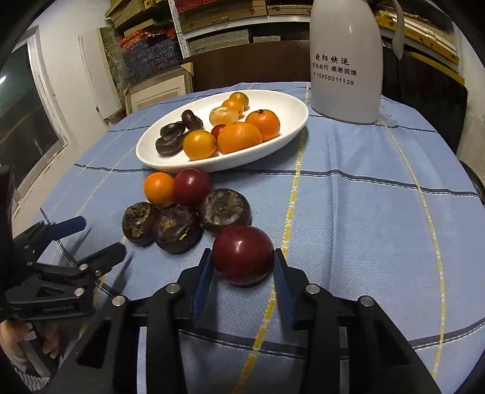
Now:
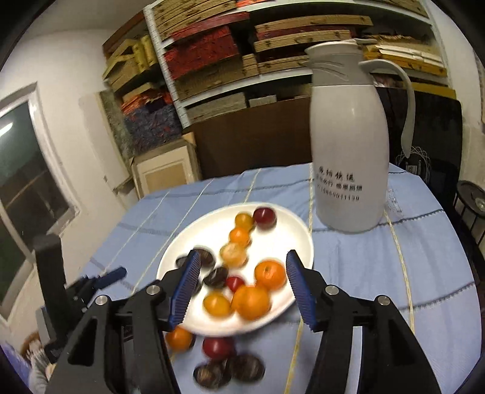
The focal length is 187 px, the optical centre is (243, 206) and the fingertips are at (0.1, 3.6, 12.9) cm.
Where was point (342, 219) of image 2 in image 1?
[337, 104]
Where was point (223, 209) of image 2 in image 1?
[216, 95]
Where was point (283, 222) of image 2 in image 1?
[278, 101]
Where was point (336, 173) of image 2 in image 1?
[332, 57]
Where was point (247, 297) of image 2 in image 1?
[236, 129]
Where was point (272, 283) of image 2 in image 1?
[264, 127]
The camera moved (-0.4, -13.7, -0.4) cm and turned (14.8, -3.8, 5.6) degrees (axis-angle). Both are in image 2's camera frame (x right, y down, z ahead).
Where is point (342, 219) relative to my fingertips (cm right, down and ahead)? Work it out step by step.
In image 1: (337, 104)
Lens distortion: too large to triangulate
Estimated depth ≈ 27.6 cm
Right of the camera ≈ 16.2 cm
Down from the camera ≈ 2.1 cm
From the fingertips = (right, down, depth) - fingertips = (16.2, 2.1, 27.6) - (0.1, 3.6, 12.9) = (16.1, -1.5, 14.7) cm
Is that point where the fingertips would close? no
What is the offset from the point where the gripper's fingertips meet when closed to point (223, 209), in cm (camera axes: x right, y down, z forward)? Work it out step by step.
In image 1: (216, 95)
Lens distortion: too large to triangulate
Estimated depth ≈ 38.4 cm
Right of the camera = (x - centre x) · depth / focal length = (223 - 243) · 38.4 / 187 = -4.1 cm
Down from the camera = (y - centre y) · depth / focal length = (209 - 206) · 38.4 / 187 = 0.6 cm
From the fingertips = (right, down, depth) - fingertips = (-4.1, 0.6, 38.4) - (0.1, 3.6, 12.9) = (-4.2, -3.0, 25.5) cm
Is that point where the fingertips would close? no
